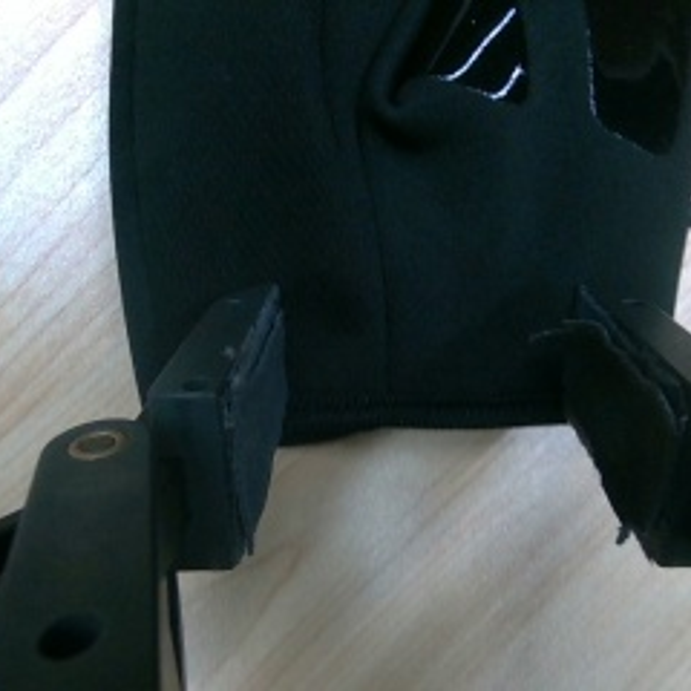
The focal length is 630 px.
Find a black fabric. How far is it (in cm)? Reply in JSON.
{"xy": [332, 177], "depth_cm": 9.6}
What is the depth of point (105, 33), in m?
0.104
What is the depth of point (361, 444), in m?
0.111
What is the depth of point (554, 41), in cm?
9.9
